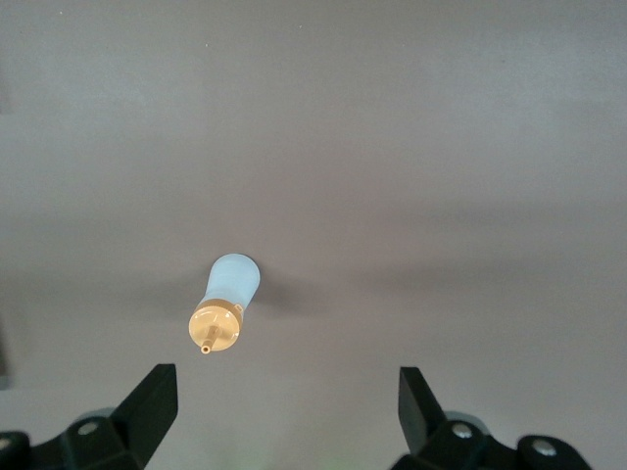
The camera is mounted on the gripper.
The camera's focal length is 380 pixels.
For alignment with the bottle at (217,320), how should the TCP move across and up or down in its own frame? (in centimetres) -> In the gripper's own frame, pointing the fingers straight at the bottle at (217,320) calls for a shift of 8.9 cm left and 5.3 cm down.
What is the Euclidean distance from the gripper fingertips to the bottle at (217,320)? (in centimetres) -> Straight-line range from the fingertips to the bottle at (217,320): 24.5 cm.
